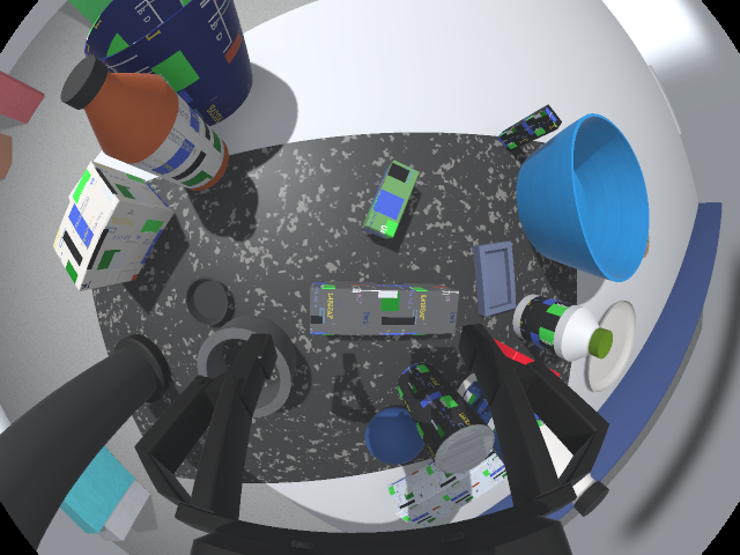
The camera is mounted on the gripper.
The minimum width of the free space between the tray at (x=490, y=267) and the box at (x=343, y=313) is 48 mm.
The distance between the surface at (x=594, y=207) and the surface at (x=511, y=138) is 186 mm.
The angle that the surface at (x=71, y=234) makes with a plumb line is 90°.
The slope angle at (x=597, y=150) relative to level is 81°.
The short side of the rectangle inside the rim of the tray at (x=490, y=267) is 33 mm.
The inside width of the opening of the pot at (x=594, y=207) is 186 mm.
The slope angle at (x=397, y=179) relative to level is 0°.
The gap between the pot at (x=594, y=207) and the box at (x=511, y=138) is 9 mm.
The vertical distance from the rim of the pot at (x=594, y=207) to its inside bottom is 107 mm.
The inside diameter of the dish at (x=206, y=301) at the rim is 48 mm.
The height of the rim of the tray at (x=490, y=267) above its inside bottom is 8 mm.
